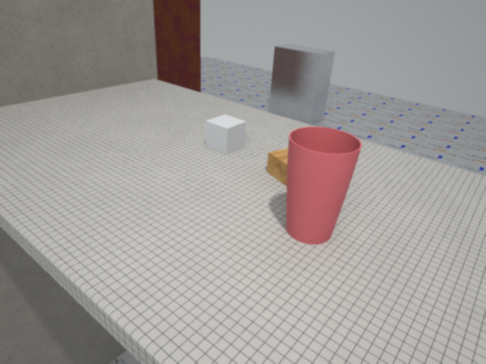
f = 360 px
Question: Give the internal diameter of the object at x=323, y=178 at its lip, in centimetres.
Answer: 7 centimeters

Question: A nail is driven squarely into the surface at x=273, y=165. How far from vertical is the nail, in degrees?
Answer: 90 degrees

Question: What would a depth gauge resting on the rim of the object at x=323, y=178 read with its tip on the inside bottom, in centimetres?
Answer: 11 centimeters

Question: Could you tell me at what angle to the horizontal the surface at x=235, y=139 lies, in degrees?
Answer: 90 degrees

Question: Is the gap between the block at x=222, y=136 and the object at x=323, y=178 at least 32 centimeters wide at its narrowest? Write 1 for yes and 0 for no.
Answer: 0

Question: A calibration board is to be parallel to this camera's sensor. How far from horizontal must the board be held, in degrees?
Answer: 61 degrees

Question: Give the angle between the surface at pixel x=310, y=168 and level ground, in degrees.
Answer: 86 degrees

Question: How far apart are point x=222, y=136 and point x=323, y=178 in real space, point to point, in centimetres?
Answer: 26 centimeters

